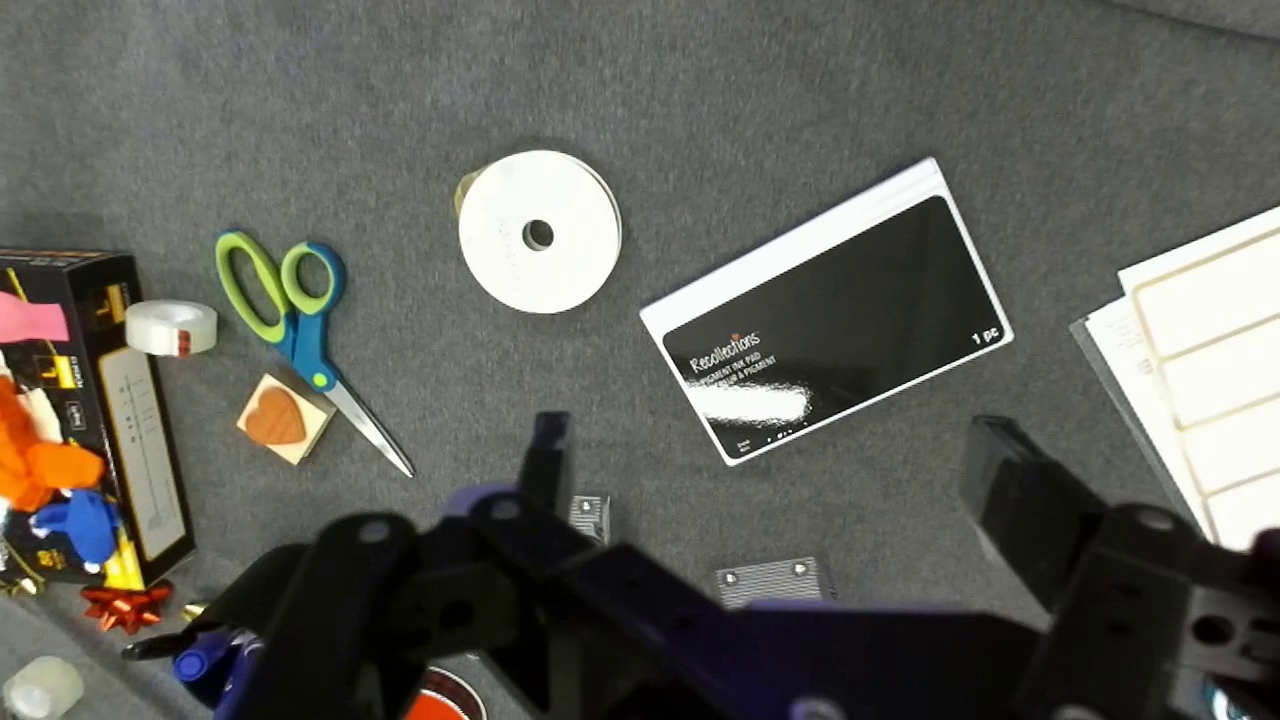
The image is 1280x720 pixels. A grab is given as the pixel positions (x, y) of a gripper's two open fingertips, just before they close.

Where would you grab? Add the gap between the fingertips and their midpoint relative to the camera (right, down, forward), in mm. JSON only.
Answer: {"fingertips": [[178, 362], [179, 281]], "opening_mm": 60, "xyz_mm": [-318, -28, 504]}

